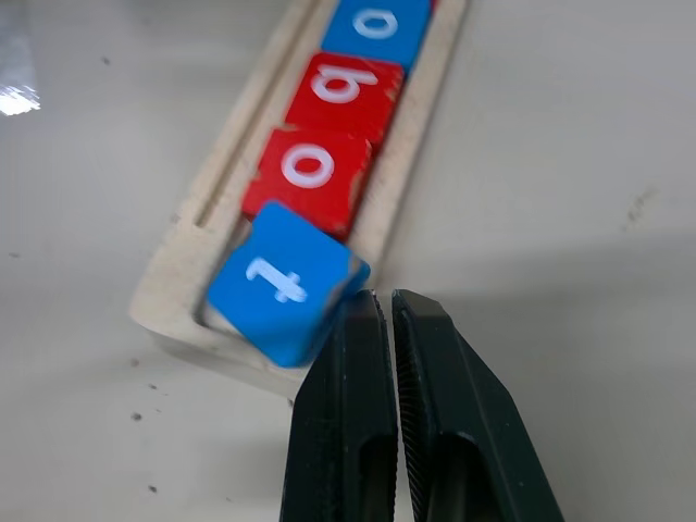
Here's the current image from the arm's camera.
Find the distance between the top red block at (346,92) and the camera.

In this image, the depth of the top red block at (346,92) is roughly 13.0 cm.

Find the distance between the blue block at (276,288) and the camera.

In this image, the depth of the blue block at (276,288) is roughly 10.5 cm.

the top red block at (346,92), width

Side to side, the width of the top red block at (346,92) is about 3.0 cm.

